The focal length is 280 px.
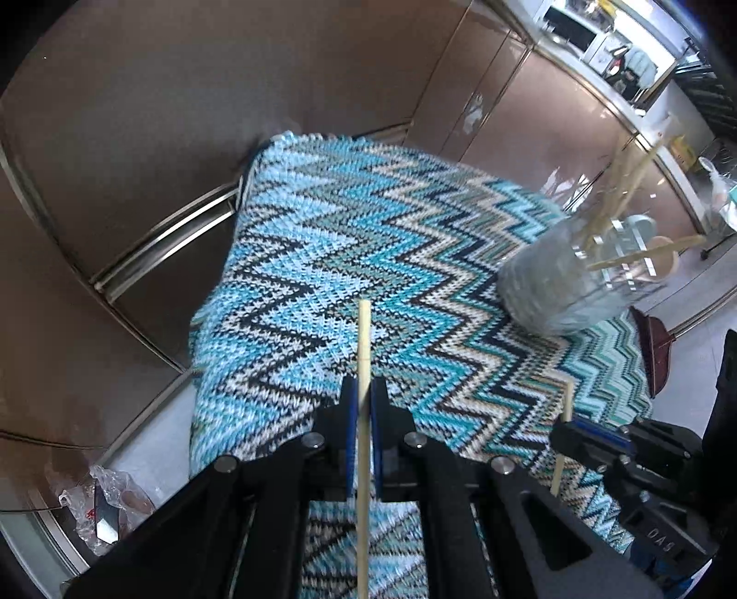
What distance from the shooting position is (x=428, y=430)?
17.3 centimetres

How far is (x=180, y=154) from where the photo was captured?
179 mm

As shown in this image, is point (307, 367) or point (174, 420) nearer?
point (307, 367)

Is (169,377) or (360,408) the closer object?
(360,408)

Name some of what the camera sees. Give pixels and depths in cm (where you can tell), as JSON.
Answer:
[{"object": "pale wooden chopstick", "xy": [364, 341], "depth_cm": 12.6}, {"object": "red dustpan", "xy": [654, 346]}, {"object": "zigzag knitted cloth", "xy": [350, 240], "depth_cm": 22.2}]

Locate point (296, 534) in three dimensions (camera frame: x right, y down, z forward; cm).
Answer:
(-1.5, 4.8, 4.6)

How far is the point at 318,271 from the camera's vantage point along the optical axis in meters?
0.20

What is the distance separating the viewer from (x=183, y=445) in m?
0.48

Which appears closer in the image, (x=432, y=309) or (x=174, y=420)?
(x=432, y=309)

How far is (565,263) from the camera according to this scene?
16.9 centimetres

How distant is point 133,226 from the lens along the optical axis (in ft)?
0.61

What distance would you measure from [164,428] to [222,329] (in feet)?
1.74

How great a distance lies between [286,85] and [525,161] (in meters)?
0.97

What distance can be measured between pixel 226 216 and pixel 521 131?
39.83 inches

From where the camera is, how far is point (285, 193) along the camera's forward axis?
226mm

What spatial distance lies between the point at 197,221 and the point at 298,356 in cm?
20.2

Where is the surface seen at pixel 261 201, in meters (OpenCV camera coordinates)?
(-0.088, -0.094, 0.218)

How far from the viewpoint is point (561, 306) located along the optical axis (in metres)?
0.19
